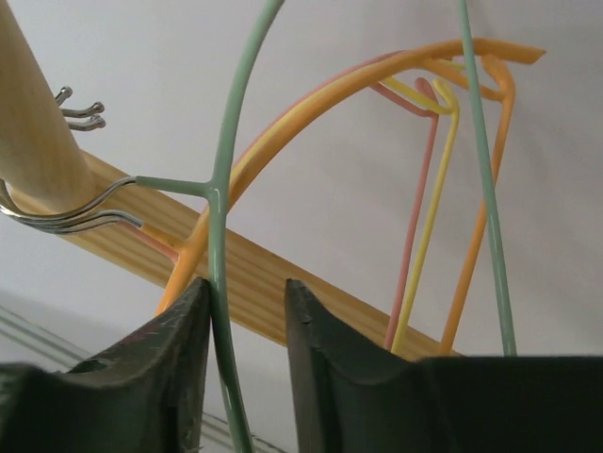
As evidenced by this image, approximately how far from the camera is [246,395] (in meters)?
0.710

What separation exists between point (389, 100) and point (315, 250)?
0.613 feet

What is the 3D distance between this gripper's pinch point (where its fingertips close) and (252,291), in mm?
89

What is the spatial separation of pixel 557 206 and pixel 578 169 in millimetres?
37

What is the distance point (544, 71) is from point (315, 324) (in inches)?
11.62

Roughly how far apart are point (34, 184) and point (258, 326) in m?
0.142

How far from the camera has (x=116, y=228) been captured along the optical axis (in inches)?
7.94

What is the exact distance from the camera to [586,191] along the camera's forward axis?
35.4cm

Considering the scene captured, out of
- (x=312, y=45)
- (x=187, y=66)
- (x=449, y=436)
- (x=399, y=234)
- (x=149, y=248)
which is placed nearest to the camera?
(x=449, y=436)

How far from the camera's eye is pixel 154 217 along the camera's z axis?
193 mm

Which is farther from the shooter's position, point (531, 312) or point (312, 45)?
point (531, 312)

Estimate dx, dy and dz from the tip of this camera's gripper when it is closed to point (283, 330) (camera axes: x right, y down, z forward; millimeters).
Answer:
(7, 40, 92)

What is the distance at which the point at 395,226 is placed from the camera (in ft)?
1.378

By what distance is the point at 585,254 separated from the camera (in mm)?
393

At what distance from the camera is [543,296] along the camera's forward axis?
0.437 m

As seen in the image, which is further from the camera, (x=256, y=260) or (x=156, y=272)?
(x=256, y=260)

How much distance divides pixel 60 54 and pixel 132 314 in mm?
393

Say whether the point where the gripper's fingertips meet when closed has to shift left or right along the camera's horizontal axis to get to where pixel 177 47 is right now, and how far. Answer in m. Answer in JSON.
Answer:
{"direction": "left", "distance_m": 0.087}

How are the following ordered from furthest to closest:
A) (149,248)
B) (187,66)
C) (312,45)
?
(187,66) → (312,45) → (149,248)

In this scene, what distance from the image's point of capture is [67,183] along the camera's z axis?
14.7 cm

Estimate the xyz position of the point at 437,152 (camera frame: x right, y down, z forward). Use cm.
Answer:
(11.6, -6.3, 36.2)

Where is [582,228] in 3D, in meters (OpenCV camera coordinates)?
(0.245, 0.002, 0.377)

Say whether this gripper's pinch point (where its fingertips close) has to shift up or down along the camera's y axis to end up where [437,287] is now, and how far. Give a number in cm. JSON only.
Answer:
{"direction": "down", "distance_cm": 4.5}

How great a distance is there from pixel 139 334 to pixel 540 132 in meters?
0.340

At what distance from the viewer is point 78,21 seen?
336 mm

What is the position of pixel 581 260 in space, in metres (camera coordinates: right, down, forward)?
(0.259, 0.032, 0.399)

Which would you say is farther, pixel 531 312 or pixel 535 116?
pixel 531 312
